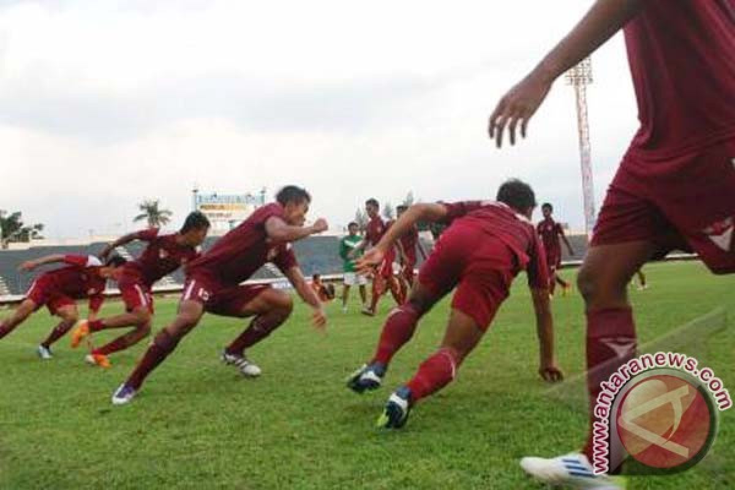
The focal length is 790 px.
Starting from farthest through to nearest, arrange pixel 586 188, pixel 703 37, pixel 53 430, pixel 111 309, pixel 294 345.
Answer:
pixel 586 188 > pixel 111 309 > pixel 294 345 > pixel 53 430 > pixel 703 37

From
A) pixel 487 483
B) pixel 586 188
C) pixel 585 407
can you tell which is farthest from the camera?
pixel 586 188

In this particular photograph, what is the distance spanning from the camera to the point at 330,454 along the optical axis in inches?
152

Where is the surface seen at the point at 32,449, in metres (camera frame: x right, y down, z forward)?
(-1.86, 1.13, 4.38)

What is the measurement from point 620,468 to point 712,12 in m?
1.63

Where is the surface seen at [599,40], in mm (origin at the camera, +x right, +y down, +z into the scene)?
(698, -614, 2379)

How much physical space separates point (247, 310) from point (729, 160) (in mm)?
5064

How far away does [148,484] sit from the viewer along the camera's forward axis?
11.6ft

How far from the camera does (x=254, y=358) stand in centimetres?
842

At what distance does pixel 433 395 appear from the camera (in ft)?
17.4

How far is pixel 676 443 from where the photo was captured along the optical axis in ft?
9.25

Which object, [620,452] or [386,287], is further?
[386,287]

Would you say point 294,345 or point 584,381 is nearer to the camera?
point 584,381

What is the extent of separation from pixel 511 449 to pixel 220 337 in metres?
8.15

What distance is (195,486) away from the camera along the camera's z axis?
3457mm

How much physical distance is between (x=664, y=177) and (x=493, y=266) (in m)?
2.04

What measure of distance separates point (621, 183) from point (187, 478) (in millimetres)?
2271

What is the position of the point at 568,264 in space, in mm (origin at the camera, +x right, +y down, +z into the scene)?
(13172, 1263, 51844)

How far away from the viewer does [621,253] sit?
9.81 ft

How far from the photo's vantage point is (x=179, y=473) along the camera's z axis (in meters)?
3.67

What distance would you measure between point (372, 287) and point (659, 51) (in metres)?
12.5

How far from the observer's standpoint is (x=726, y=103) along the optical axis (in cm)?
262

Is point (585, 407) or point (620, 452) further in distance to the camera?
point (585, 407)
